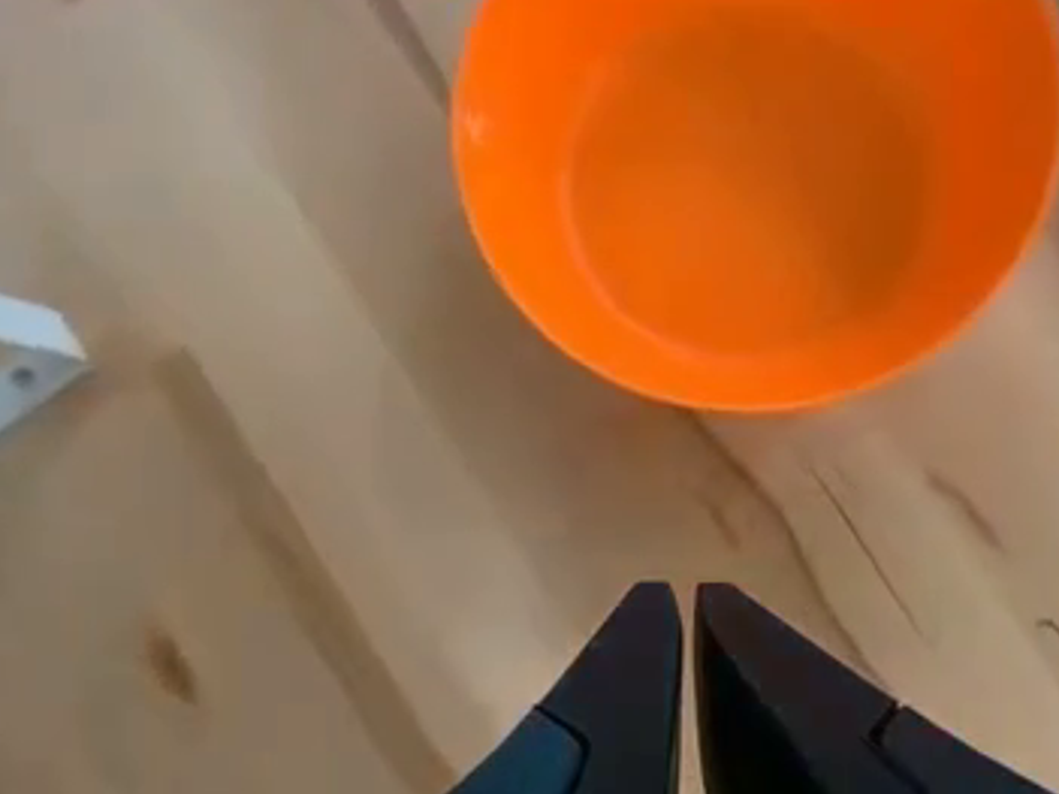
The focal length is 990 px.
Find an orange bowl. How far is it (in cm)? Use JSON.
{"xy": [767, 101], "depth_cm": 23.4}
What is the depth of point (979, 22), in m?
0.200
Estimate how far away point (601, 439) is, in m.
0.236
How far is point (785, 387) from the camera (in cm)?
21.1
